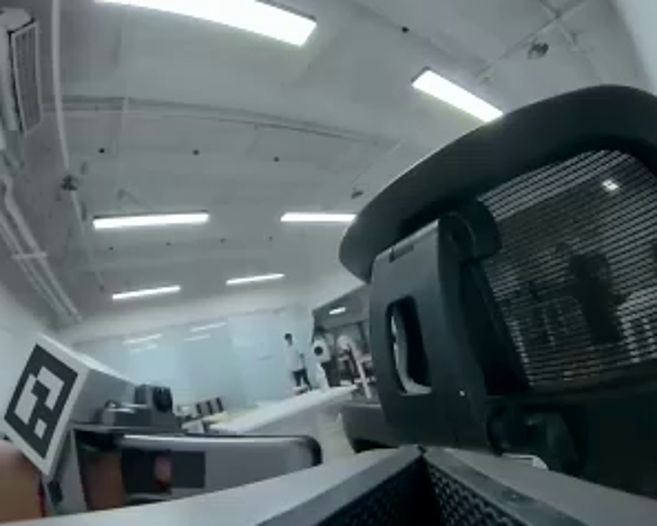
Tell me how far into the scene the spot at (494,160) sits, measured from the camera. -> 15.6 centimetres.
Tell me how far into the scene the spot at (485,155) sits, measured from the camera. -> 15.7 centimetres.
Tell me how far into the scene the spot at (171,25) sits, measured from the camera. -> 285.4 centimetres.
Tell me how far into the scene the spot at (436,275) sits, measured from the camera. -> 15.1 centimetres.
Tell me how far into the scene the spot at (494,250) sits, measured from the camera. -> 17.7 centimetres.
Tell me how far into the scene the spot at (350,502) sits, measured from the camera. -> 7.3 centimetres.
